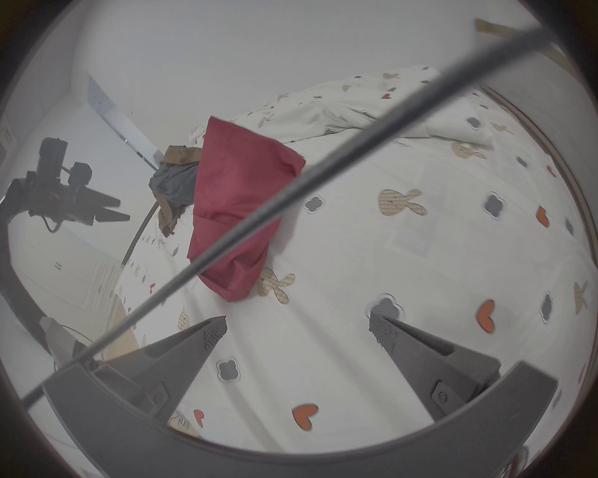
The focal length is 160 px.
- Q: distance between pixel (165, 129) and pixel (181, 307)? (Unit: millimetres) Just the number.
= 1974
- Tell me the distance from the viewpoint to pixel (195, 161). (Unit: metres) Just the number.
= 0.545
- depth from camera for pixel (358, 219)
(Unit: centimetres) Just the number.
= 26.6
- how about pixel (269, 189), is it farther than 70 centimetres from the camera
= No
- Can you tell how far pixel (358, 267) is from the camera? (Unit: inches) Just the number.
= 8.9
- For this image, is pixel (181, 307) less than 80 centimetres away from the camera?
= Yes
